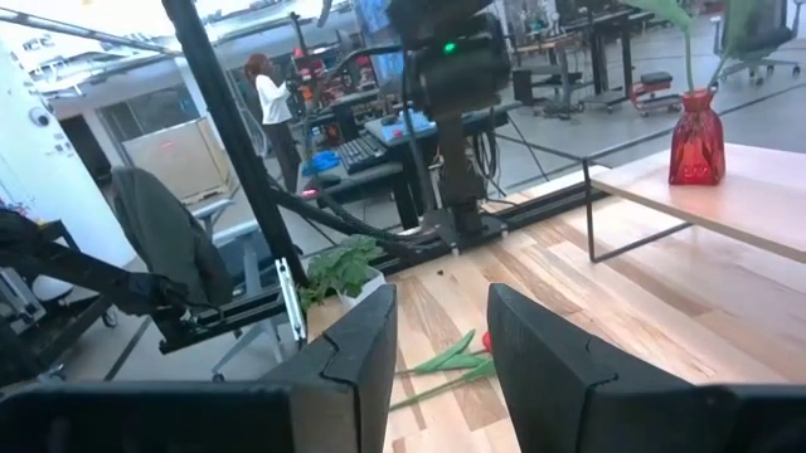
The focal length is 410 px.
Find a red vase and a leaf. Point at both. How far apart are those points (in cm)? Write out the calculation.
Red vase: pixel (698, 140), depth ≈ 49.1 cm
Leaf: pixel (426, 366), depth ≈ 55.4 cm
Gap in the image plane ≈ 43.9 cm
Depth gap = 55.4 - 49.1 = 6.3 cm
Total distance = √(gap in the image plane² + depth gap²) = √(43.9² + 6.3²) = 44.3 cm
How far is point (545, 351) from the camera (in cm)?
7.2
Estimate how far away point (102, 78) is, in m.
4.22
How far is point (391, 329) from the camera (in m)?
0.09
